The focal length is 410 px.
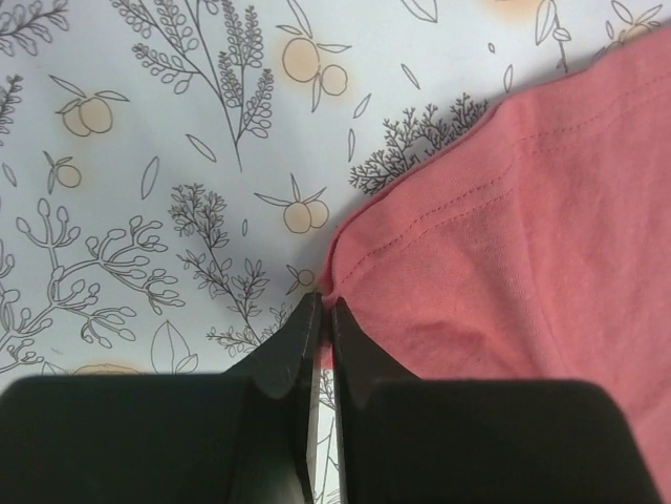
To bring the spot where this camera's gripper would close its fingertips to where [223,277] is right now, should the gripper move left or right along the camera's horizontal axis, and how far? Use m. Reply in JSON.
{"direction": "left", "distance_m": 0.034}

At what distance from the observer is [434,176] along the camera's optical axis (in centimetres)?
13.3

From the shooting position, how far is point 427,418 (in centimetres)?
3.3

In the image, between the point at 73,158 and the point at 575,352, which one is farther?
the point at 575,352

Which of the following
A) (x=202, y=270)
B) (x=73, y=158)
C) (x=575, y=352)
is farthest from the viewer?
(x=575, y=352)

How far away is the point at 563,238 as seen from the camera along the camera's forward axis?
152mm

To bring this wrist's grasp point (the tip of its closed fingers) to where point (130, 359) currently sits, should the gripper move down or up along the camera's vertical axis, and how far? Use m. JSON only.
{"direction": "down", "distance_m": 0.020}

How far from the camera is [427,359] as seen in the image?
0.535 feet

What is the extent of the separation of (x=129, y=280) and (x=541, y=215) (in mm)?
145

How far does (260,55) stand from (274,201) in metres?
0.043

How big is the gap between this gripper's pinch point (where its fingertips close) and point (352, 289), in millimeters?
13

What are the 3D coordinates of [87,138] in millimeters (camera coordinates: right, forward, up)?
(-69, 117, 34)

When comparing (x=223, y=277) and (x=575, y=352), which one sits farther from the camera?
(x=575, y=352)

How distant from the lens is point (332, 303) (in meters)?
0.145

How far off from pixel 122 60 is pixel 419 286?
0.116 meters

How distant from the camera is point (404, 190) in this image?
134 millimetres

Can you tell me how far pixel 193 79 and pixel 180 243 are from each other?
0.166 feet

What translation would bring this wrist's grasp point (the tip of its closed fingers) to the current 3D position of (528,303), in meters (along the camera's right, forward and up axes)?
(0.078, 0.006, 0.000)

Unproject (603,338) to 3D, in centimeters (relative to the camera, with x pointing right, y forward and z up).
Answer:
(11.9, 17.6, -3.6)

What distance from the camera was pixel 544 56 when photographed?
126 millimetres

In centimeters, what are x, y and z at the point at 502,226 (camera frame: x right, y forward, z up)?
(6.1, 14.2, 1.0)

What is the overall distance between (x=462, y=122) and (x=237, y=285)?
0.303 ft

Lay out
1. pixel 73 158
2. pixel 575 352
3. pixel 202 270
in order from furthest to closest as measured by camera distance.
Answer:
pixel 575 352 → pixel 202 270 → pixel 73 158

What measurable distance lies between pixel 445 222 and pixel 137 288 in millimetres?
107

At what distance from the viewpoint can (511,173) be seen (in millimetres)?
135

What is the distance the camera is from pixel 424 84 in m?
0.124

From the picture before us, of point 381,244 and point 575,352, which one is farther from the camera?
point 575,352
